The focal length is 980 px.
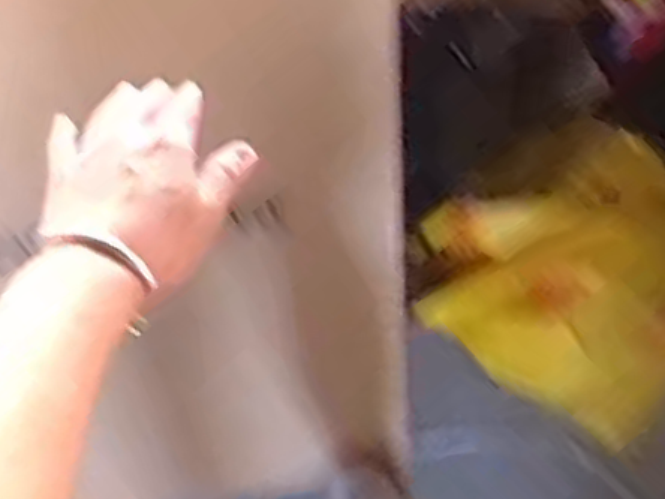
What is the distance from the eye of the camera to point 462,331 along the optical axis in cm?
137.3

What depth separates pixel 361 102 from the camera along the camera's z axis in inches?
41.58

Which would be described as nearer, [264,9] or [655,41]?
[264,9]

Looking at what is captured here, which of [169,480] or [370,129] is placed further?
[169,480]

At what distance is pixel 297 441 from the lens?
1350 millimetres

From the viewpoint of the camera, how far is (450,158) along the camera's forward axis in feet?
4.998

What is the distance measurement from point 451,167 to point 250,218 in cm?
50.8

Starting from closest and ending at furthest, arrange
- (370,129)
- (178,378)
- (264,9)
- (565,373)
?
(264,9)
(370,129)
(178,378)
(565,373)

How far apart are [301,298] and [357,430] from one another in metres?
0.250

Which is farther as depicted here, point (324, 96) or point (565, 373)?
point (565, 373)

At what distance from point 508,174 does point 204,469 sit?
63.8 centimetres

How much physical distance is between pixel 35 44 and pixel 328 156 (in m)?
0.332

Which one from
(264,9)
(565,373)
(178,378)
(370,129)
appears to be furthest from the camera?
(565,373)

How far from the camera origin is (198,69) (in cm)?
99.9

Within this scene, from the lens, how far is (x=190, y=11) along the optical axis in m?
0.955

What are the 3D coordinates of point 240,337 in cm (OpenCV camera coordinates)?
(-11.4, 10.7, 122.1)

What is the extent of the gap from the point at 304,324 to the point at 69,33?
0.469 meters

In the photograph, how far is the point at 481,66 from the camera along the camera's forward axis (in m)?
1.388

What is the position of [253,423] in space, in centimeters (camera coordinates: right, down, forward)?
(-10.5, 22.7, 132.0)

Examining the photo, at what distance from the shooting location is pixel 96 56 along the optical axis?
0.983 meters

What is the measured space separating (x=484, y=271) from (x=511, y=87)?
27.9 cm

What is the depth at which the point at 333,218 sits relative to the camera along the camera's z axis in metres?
1.141

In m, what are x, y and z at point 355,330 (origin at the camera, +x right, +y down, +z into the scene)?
(0.029, 0.101, 1.269)
